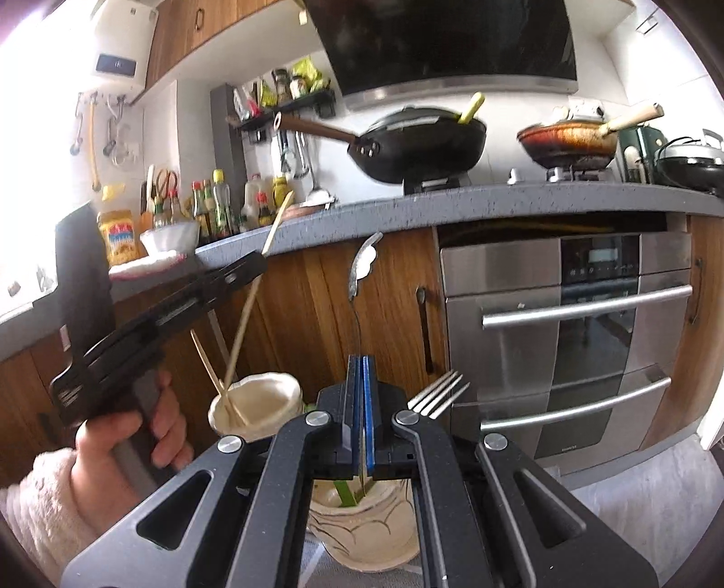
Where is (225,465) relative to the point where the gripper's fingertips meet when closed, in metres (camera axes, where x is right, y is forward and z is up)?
(-0.033, -0.076, -0.004)

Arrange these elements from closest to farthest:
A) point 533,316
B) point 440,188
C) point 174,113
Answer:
point 533,316
point 440,188
point 174,113

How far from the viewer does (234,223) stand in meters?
0.801

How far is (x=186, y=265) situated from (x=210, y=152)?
75.6cm

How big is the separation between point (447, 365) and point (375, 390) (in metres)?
0.404

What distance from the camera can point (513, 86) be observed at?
2.128 ft

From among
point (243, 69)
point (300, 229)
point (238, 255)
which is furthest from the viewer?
point (243, 69)

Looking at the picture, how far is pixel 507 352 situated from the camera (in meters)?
0.418

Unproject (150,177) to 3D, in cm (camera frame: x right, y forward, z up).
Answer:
(-70.4, 68.3, 40.2)

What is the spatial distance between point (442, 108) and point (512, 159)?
0.469 m

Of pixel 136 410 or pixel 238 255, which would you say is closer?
pixel 136 410

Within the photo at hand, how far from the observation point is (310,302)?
1.587 ft

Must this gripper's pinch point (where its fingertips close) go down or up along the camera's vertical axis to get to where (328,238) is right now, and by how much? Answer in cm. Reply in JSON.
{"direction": "up", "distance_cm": 12.4}

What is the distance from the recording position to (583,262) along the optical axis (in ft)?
1.116

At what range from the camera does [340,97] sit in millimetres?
845

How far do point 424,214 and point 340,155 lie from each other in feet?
2.334

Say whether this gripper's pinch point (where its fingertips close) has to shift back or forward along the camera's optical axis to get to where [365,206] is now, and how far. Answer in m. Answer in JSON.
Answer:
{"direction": "forward", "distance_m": 0.255}

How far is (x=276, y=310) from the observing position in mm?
508

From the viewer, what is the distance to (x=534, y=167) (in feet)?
2.505

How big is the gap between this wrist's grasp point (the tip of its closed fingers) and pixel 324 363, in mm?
402

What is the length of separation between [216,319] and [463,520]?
24.46 inches

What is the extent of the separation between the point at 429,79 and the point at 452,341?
2.794ft

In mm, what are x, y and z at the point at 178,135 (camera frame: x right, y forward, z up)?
(-667, 746, 598)

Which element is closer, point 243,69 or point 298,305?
point 298,305

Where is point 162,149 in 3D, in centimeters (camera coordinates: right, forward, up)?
(-76.2, 76.6, 57.4)

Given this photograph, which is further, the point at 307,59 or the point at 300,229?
the point at 307,59

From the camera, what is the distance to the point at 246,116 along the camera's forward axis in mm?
823
